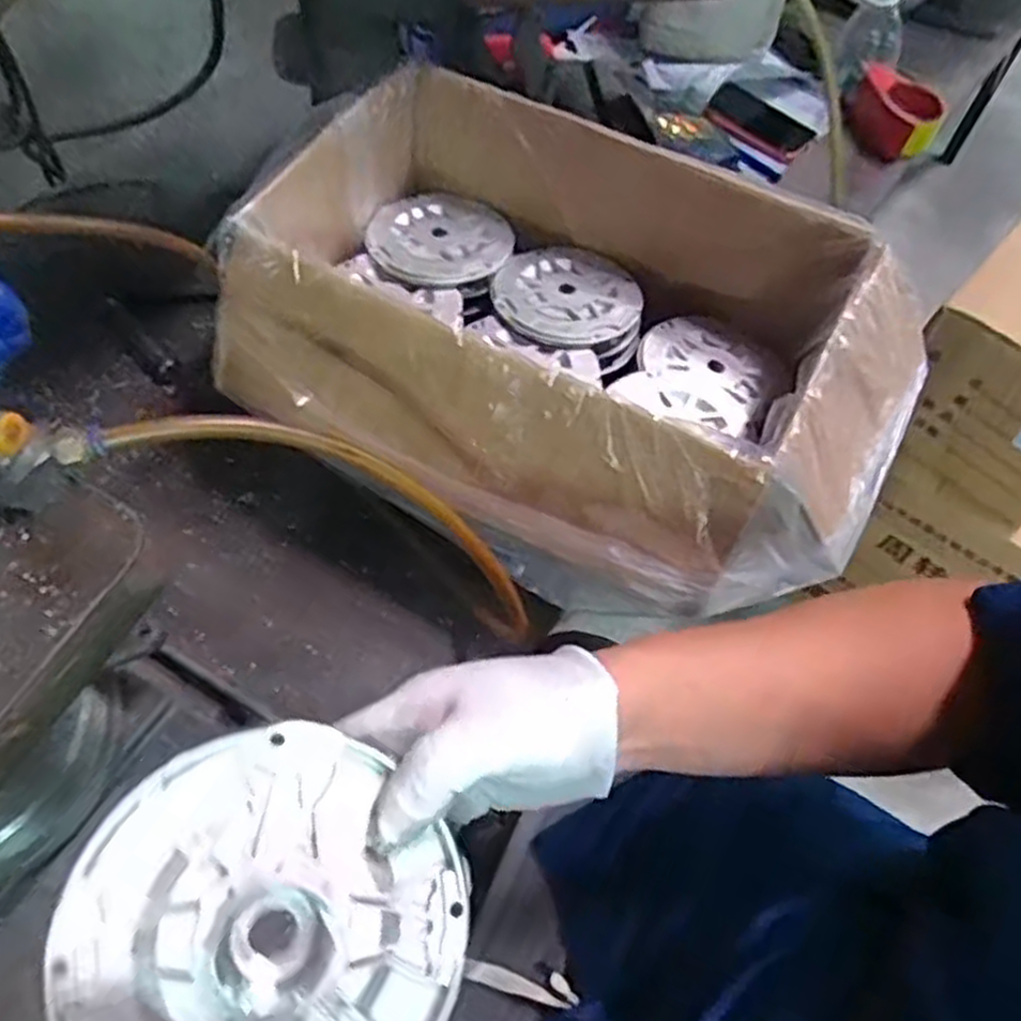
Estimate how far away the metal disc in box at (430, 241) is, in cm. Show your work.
Edges: (363, 240), (515, 240)
Real size ~ 14.4 cm
Size in the image = 515 - 363 = 152 px
Focal length ~ 800 px
Distance from the camera = focal length * real size / size in the image = 800 * 14.4 / 152 = 75.8 cm
